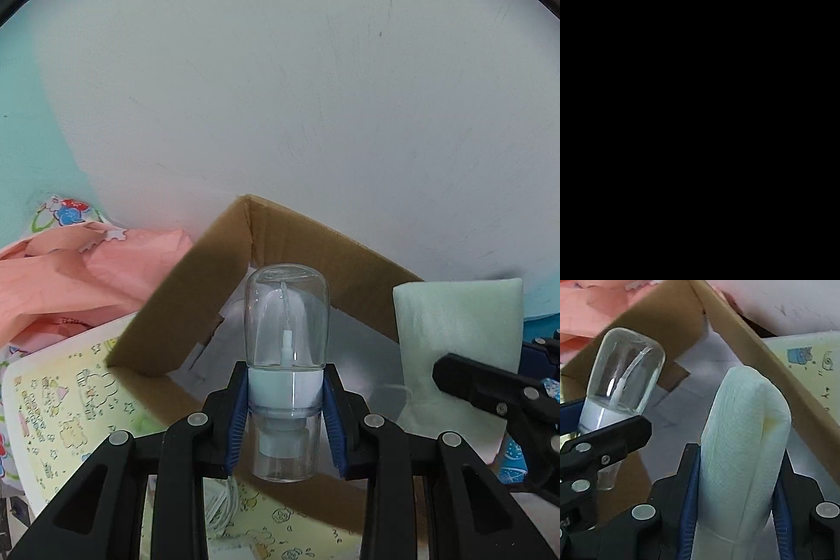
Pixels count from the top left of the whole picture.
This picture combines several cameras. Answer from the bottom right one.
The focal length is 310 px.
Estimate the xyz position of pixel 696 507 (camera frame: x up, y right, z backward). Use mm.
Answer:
(-28, -1, -97)

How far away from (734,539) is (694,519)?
0.050 ft

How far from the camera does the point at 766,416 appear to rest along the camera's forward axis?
0.295ft

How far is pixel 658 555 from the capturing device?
2.68 inches

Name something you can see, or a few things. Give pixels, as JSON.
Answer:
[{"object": "cardboard box", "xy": [786, 392]}]

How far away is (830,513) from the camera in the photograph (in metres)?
0.074

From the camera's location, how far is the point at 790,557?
7.0 centimetres

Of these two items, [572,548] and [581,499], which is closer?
[572,548]

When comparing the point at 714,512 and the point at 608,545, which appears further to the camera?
the point at 714,512

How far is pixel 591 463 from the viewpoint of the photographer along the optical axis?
139 mm

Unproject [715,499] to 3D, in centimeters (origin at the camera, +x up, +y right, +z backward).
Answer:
(-2.5, 0.4, -9.5)

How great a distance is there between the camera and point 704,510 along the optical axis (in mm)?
98

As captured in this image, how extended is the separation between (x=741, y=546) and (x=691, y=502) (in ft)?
0.084

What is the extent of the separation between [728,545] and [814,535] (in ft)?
0.113

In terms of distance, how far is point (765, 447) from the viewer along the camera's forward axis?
89mm

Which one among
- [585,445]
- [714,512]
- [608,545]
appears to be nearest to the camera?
[608,545]

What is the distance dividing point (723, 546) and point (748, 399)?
50 millimetres

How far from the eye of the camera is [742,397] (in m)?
0.090
